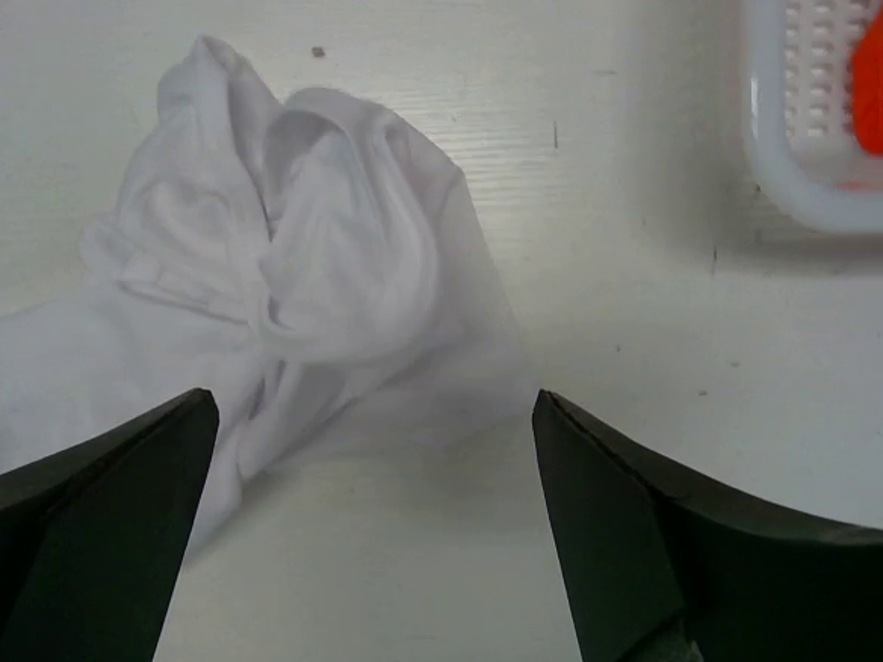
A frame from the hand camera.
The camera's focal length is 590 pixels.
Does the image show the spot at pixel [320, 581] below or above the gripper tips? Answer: below
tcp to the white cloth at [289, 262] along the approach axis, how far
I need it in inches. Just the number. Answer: 3.2
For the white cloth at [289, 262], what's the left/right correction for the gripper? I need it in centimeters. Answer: left by 3.5
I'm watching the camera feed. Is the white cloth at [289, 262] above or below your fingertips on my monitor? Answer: above
